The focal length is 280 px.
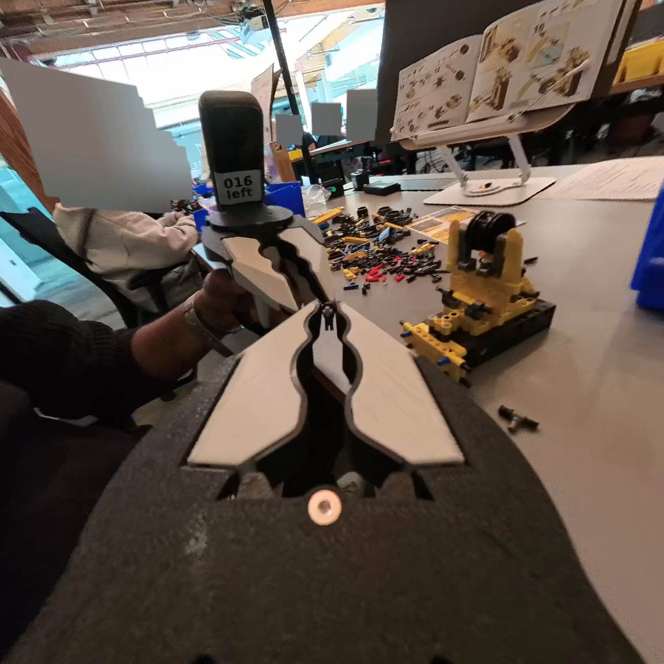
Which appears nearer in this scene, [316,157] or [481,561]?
[481,561]

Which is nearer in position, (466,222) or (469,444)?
(469,444)

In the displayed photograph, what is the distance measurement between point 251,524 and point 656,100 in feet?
7.096

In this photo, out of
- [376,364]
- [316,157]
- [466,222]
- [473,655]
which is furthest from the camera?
[316,157]

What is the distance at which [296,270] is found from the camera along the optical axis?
223mm

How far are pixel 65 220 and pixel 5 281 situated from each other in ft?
16.177

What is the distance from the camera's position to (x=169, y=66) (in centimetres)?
496.8

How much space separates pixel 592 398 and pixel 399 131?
658mm

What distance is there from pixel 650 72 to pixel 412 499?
2041 mm

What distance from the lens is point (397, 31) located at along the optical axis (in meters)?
0.589

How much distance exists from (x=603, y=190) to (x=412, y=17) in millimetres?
496

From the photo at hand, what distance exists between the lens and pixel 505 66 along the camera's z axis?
1.441ft

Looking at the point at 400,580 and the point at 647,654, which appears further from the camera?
the point at 647,654

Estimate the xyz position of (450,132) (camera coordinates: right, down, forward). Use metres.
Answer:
(0.223, -0.375, 0.524)

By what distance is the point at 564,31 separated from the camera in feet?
1.262

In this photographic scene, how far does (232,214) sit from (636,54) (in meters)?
1.937

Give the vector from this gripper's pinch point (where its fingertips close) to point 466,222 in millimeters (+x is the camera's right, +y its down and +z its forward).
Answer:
(249, -189, 365)

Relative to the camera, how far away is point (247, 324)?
315mm

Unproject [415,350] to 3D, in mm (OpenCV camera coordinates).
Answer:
(81, 18, 270)

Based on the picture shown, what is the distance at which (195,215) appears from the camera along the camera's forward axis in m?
0.840

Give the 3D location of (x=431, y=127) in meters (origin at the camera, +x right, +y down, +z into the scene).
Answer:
(0.199, -0.406, 0.554)

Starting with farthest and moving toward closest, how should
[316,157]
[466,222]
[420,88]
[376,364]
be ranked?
[316,157] → [420,88] → [466,222] → [376,364]

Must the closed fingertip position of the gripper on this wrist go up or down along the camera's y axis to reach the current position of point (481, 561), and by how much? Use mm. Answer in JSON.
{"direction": "down", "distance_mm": 52}

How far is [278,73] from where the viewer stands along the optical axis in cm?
133.4

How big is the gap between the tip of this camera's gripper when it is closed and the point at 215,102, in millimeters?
173

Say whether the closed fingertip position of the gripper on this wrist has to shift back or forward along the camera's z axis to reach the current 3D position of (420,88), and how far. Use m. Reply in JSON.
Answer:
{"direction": "forward", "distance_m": 0.411}

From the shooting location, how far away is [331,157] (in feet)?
10.291
